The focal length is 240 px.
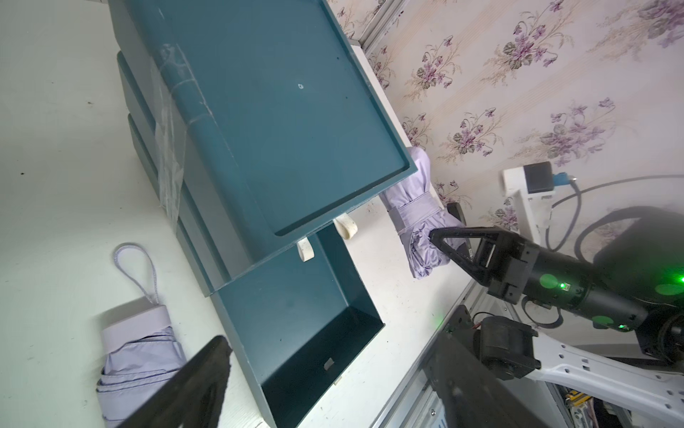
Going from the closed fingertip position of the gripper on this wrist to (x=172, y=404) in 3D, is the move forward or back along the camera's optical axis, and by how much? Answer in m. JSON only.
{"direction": "back", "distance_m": 0.032}

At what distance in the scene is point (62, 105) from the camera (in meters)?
0.29

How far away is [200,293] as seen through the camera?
30.3 cm

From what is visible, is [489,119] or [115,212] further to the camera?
[489,119]

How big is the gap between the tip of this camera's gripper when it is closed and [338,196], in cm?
10.7

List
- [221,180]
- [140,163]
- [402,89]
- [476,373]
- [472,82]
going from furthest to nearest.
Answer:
1. [402,89]
2. [472,82]
3. [140,163]
4. [221,180]
5. [476,373]

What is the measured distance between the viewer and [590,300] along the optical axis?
0.24 meters

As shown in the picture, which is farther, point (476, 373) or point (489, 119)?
point (489, 119)

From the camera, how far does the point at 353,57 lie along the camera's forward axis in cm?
25.0

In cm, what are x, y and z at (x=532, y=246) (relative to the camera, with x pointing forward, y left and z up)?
(25.1, -20.4, -3.5)

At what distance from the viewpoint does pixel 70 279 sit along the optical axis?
246mm

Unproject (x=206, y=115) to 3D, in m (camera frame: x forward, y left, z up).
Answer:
(0.141, 0.077, 0.053)

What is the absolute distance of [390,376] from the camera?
1.362 feet

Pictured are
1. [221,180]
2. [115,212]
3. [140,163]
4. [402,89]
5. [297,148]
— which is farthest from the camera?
[402,89]

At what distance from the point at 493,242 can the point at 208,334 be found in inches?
14.06

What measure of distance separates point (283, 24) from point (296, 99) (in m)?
0.07

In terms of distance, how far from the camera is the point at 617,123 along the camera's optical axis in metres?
0.50

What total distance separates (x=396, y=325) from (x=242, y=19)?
1.564 ft

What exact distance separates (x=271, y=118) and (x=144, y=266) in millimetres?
244

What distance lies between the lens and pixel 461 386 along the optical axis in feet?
0.25

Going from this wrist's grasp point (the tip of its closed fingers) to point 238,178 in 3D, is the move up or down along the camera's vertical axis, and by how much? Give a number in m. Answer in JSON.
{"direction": "up", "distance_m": 0.068}

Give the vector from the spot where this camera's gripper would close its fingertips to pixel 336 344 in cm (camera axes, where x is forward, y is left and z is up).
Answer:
(27.7, 0.1, -14.4)

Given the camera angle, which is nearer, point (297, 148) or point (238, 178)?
point (238, 178)

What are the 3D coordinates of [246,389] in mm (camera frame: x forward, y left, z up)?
(296, 112, -206)

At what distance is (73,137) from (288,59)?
0.946 feet

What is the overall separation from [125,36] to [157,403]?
21.4 cm

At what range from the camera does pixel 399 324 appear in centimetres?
46.5
